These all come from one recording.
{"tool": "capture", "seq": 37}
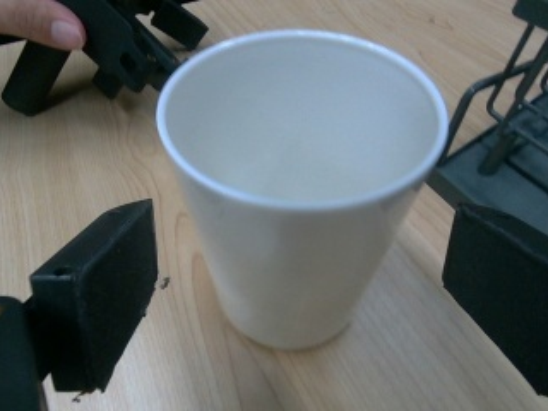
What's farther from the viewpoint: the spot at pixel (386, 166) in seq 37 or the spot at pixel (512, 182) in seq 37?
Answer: I'd go with the spot at pixel (512, 182) in seq 37.
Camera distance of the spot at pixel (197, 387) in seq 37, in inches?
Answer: 5.7 inches, roughly.
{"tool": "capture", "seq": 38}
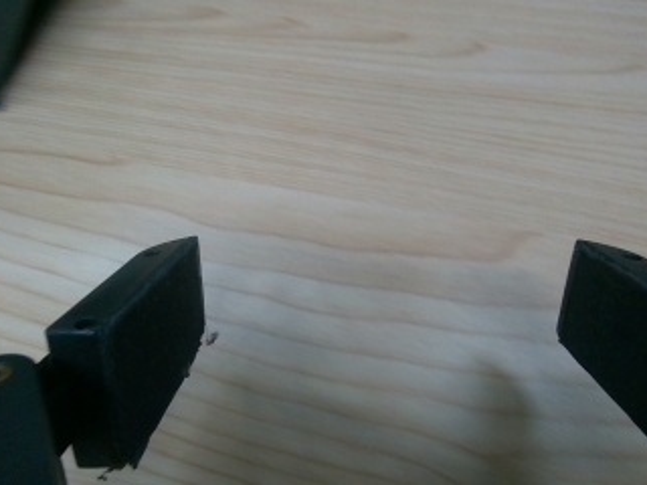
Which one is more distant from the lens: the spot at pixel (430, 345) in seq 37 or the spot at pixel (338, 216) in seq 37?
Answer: The spot at pixel (430, 345) in seq 37 sits farther back.
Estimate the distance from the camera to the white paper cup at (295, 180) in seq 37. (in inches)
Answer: Roughly 5.9 inches.
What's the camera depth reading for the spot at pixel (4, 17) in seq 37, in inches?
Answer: About 7.1 inches.
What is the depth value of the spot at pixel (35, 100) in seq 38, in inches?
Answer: I'd say 6.6 inches.
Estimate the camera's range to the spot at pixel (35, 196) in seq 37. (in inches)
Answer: I'd say 8.2 inches.
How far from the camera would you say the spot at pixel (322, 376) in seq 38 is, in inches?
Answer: The spot at pixel (322, 376) in seq 38 sits about 4.3 inches away.
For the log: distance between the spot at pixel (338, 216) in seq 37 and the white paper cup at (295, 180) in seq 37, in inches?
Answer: Just about 3.0 inches.
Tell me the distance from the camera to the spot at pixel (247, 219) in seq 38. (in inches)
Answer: 5.4 inches from the camera.
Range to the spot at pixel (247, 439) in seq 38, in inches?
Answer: Maybe 4.0 inches.
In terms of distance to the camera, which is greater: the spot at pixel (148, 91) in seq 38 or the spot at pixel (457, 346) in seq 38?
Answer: The spot at pixel (148, 91) in seq 38 is the more distant one.
